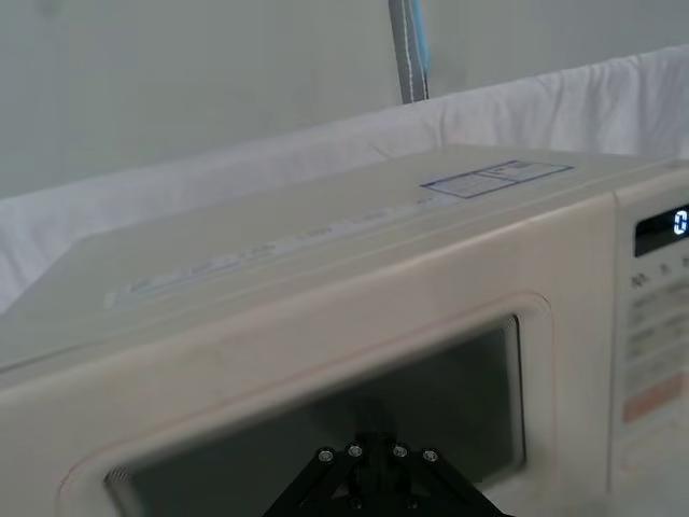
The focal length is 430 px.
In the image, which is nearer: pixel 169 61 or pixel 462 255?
pixel 462 255

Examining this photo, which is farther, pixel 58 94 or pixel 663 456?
pixel 58 94

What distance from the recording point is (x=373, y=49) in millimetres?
768

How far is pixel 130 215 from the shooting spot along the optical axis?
48.4 cm

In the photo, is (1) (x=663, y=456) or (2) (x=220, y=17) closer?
(1) (x=663, y=456)

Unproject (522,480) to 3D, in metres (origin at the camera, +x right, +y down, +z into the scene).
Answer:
(0.120, 0.152, 0.290)

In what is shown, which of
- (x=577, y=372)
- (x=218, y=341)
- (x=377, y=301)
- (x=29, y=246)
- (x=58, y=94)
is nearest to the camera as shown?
(x=218, y=341)

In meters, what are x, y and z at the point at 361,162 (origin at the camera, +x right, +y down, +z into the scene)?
(0.017, -0.127, 0.556)

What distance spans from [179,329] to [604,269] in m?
0.240

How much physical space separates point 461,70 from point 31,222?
0.754 meters

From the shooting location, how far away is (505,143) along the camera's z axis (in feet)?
2.034

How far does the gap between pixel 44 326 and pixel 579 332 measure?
0.301 metres

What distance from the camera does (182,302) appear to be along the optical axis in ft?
0.695

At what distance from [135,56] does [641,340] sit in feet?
2.486

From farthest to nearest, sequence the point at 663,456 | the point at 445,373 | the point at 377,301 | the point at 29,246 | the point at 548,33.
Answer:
the point at 548,33
the point at 29,246
the point at 663,456
the point at 445,373
the point at 377,301

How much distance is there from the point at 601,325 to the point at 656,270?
52 mm

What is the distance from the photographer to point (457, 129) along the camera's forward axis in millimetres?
592

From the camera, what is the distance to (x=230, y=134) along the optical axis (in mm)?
738

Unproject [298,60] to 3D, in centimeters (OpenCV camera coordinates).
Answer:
(-8.5, -34.6, 73.9)

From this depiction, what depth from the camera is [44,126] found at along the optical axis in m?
0.655

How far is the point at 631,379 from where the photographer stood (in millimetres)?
295

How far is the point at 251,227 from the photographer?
333 millimetres

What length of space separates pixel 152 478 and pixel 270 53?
69.9 centimetres
